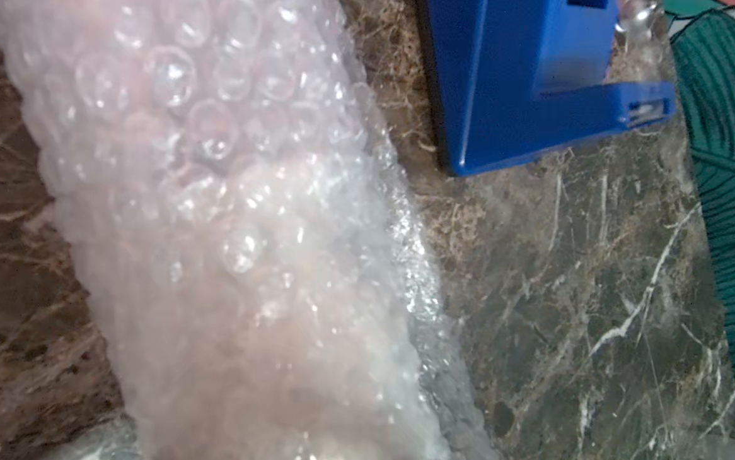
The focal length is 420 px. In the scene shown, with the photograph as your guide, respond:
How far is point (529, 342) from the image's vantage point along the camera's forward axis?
9.29 inches

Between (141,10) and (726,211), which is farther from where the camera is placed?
(726,211)

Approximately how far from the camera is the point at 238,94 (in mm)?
84

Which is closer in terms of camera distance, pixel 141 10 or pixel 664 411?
pixel 141 10

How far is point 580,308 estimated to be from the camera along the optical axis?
0.271m

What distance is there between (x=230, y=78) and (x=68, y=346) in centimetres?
7.9

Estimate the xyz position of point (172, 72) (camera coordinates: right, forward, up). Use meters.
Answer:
(-0.039, 0.079, 0.029)

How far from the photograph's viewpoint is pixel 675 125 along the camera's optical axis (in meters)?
0.378

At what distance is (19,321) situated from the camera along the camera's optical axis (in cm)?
9.3

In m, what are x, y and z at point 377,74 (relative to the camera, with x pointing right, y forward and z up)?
(0.002, 0.176, 0.058)

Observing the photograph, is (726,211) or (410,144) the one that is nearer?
(410,144)

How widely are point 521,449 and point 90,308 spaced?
21.2cm

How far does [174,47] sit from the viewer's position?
79 millimetres

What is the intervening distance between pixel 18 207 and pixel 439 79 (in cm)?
15.5

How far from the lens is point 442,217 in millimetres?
197

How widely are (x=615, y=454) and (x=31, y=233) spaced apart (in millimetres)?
331

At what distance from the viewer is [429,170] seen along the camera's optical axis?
193mm
